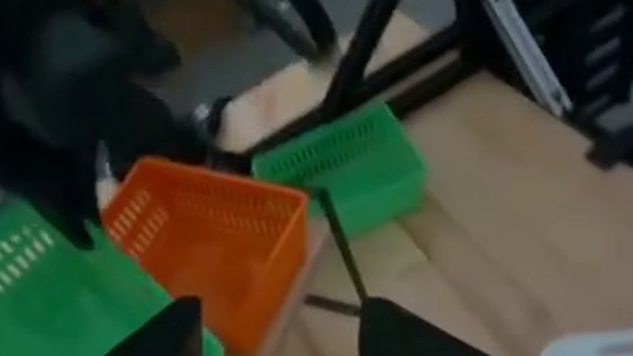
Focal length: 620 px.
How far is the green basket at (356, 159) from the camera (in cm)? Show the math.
Real size ≈ 11.8 cm
Edge pixels: (318, 129), (368, 228)
Size in pixels = √((368 − 318)² + (228 − 129)²) = 111 px
Distance = focal length × real size ÷ size in pixels = 620 × 11.8 ÷ 111 = 65.9 cm
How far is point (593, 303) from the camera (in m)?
0.500
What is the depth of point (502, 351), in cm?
50.3
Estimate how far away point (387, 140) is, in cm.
64.8
